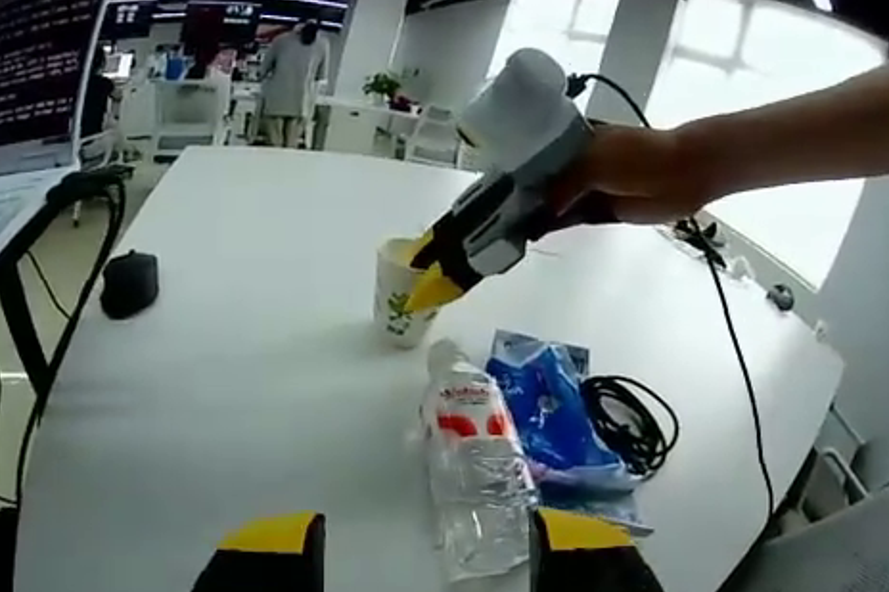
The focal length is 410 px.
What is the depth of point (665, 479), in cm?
29.9
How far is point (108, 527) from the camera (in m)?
0.15
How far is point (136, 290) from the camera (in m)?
0.30
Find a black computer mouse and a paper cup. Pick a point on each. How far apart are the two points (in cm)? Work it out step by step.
Black computer mouse: at (133, 284), depth ≈ 29.7 cm
Paper cup: at (405, 330), depth ≈ 35.0 cm
Gap in the image plane ≈ 25.5 cm
Depth gap = 35.0 − 29.7 = 5.3 cm
Total distance = √(gap in the image plane² + depth gap²) = √(25.5² + 5.3²) = 26.0 cm
